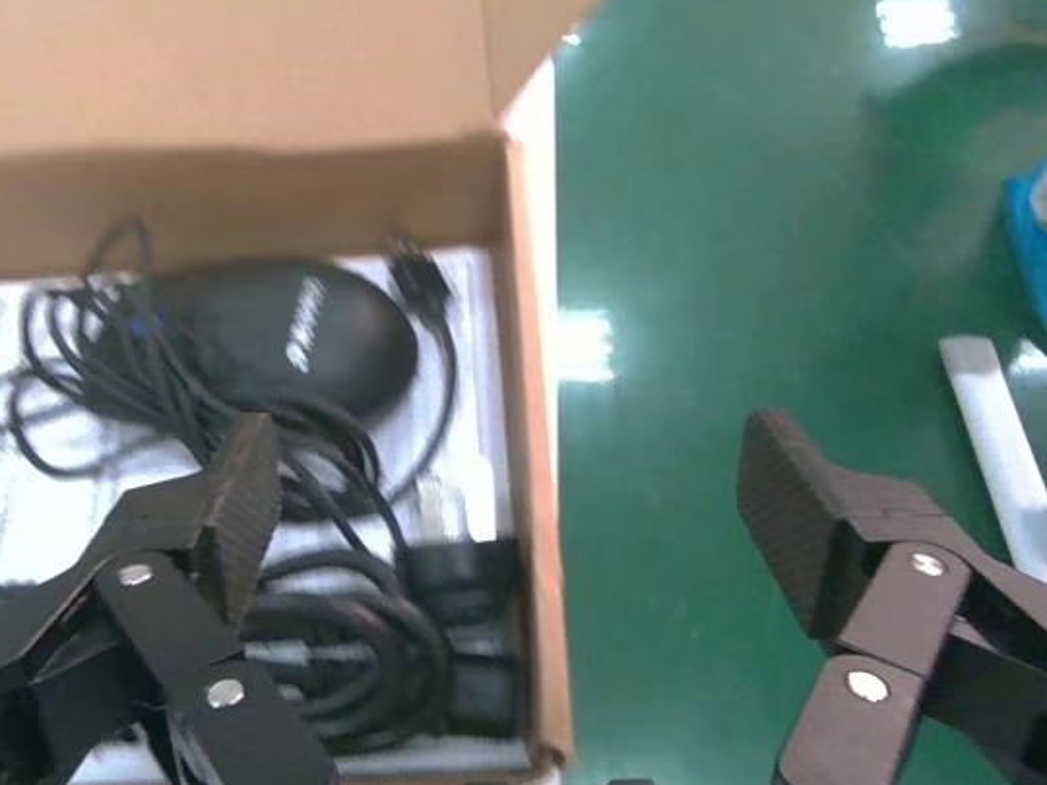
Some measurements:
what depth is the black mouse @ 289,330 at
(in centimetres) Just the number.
25.9
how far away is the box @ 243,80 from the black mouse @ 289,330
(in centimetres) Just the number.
8.3
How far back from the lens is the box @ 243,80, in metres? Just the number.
0.268
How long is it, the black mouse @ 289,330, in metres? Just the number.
0.096
